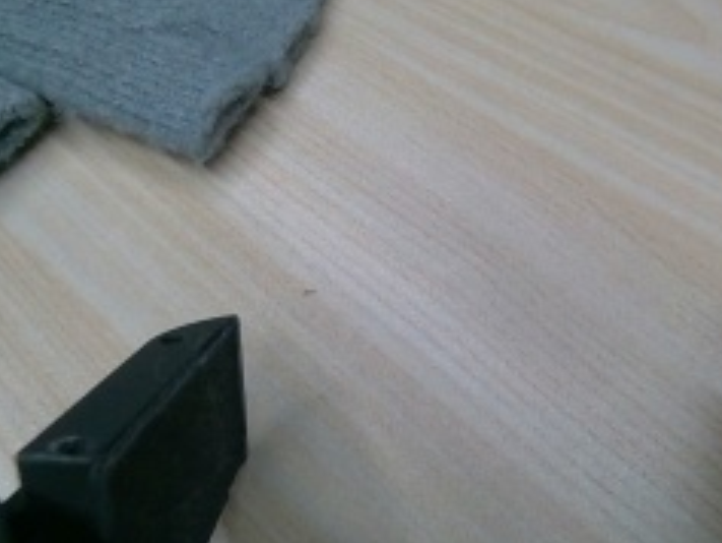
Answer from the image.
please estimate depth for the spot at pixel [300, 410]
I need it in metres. The camera is 0.107 m from the spot at pixel [300, 410].
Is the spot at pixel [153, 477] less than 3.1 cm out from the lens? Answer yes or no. No.
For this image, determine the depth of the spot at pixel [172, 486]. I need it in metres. Somewhere near 0.070 m.
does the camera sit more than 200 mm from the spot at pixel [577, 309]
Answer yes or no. No.
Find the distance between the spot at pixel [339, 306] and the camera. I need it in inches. Roughly 4.6 in from the viewpoint.
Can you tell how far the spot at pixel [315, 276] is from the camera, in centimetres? Roughly 12.0 cm.
